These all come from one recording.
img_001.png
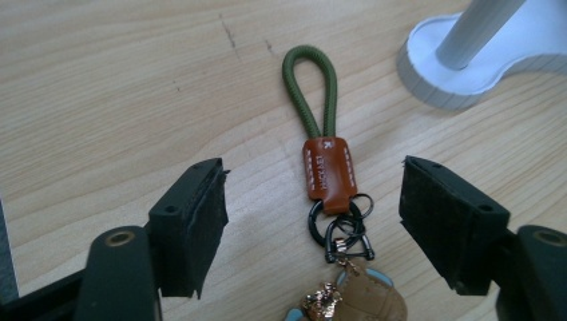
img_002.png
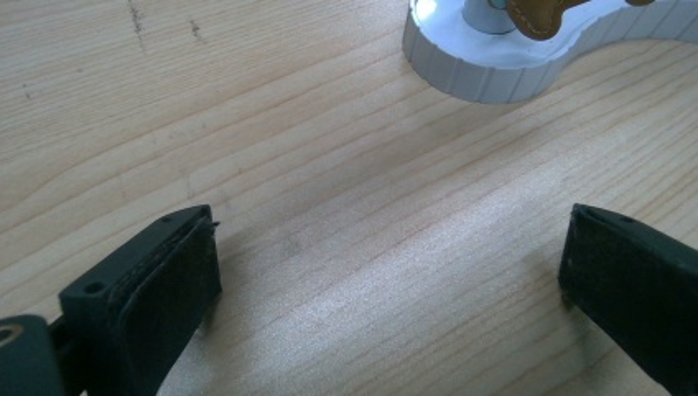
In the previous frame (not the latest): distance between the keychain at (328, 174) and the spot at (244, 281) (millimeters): 68
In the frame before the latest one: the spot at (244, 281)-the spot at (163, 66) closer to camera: spot at (244, 281)
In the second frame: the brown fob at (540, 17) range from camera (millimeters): 104
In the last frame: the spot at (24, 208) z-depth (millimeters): 107
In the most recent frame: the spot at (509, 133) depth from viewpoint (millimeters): 118
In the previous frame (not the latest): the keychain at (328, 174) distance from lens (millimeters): 151
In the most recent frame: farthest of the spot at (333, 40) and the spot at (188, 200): spot at (333, 40)
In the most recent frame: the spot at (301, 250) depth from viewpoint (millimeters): 100
